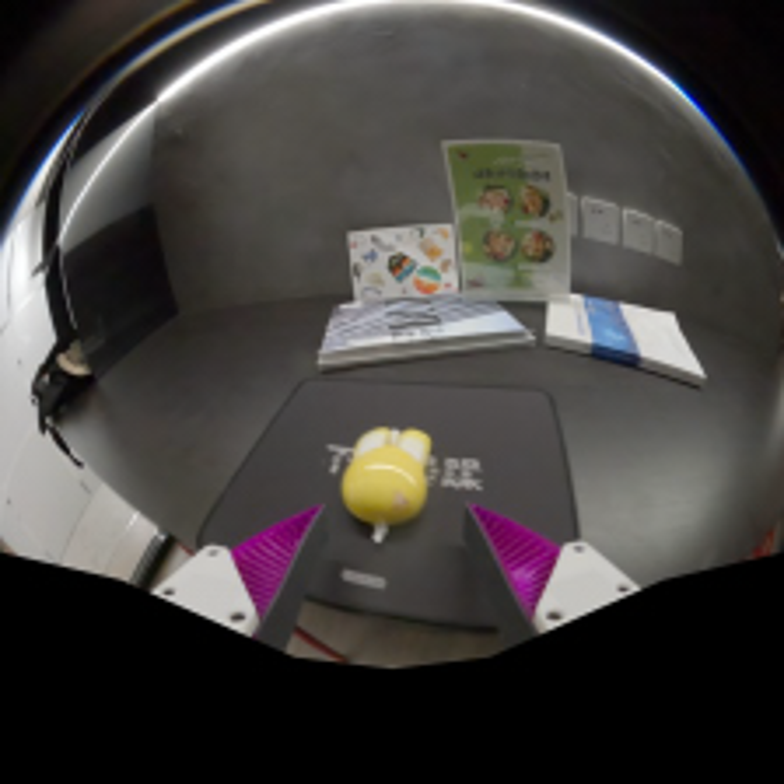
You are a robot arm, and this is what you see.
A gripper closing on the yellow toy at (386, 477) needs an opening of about 5.4 centimetres.
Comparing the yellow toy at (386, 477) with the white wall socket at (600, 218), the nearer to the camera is the yellow toy.
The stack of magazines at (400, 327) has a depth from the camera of 46.4 centimetres.
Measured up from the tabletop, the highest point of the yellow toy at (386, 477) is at 4.6 centimetres.
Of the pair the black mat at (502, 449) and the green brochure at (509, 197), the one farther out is the green brochure.
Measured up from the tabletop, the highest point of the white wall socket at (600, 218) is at 22.8 centimetres.
